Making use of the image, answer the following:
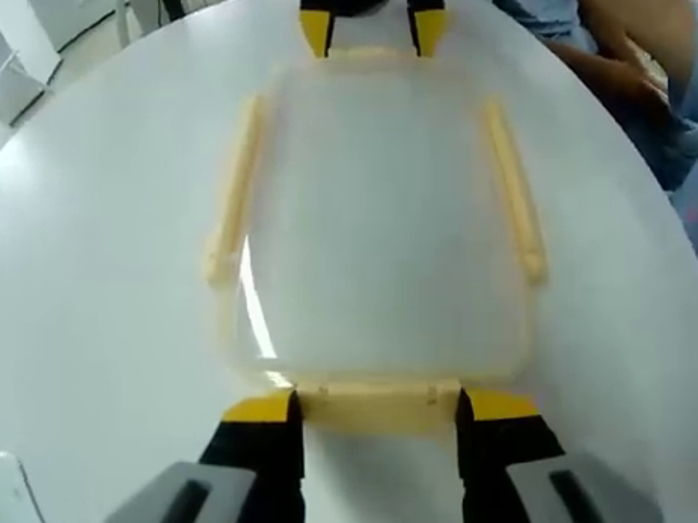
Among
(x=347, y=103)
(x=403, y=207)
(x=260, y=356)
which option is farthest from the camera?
(x=347, y=103)

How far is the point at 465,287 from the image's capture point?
0.463ft

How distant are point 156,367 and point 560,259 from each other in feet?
0.722

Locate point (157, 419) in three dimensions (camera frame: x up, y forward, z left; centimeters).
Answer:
(-8.3, 12.9, 10.1)

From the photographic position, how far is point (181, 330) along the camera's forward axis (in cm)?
14.4

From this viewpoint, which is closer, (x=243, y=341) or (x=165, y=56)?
(x=243, y=341)

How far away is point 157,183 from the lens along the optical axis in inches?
6.99

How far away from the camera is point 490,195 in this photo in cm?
15.6

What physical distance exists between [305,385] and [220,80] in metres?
0.229

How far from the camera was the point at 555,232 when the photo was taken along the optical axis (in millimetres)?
147

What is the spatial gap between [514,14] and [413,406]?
69.4 centimetres

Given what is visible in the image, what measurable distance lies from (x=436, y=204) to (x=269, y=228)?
8.6cm

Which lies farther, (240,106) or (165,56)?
(165,56)

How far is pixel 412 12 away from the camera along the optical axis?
0.153 m

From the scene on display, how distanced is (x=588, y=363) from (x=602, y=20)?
77.8cm

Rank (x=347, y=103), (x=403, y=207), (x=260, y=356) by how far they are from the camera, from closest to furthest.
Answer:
(x=260, y=356) → (x=403, y=207) → (x=347, y=103)

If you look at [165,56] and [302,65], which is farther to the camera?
[165,56]

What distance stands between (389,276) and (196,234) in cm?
10.7

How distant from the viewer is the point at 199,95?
20.4 centimetres

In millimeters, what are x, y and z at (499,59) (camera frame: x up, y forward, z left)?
(165, 200, -121)

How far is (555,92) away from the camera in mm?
185

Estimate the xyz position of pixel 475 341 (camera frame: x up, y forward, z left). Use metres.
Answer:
(-0.037, 0.132, -0.056)

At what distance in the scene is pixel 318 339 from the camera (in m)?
0.137
